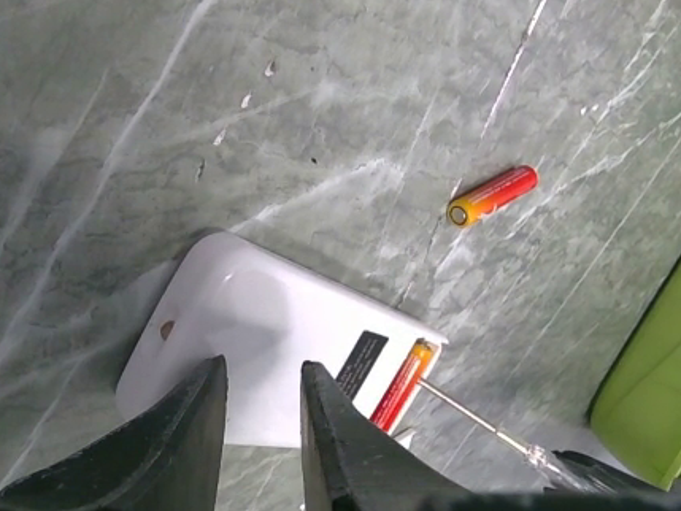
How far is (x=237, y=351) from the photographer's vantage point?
15.5 centimetres

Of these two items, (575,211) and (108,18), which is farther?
(575,211)

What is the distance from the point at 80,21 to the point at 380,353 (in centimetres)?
13.2

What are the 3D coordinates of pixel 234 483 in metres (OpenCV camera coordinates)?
(-0.037, 0.079, 0.209)

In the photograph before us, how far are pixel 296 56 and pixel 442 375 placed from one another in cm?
18.5

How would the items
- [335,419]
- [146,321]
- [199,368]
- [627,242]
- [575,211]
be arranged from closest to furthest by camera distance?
1. [335,419]
2. [199,368]
3. [146,321]
4. [575,211]
5. [627,242]

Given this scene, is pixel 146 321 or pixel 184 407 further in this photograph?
pixel 146 321

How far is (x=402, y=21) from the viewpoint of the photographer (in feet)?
0.563

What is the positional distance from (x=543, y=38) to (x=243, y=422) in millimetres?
166

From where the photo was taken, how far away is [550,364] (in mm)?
403

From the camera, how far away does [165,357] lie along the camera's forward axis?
5.61 inches

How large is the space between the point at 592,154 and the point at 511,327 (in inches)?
3.63

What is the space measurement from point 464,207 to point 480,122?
2.9 cm

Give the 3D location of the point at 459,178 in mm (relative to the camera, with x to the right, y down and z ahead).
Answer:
(42, -27, 227)

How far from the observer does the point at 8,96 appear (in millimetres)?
107

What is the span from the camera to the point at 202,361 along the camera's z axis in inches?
5.85

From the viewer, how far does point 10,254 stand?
0.118 m

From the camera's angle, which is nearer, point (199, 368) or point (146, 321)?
point (199, 368)

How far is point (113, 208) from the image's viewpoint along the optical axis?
13.1 centimetres

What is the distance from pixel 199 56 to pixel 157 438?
81mm

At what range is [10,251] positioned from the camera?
0.388ft

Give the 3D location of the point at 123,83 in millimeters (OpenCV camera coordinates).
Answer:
(-43, -34, 122)

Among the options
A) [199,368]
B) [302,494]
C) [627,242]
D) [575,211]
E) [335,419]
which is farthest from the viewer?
[627,242]
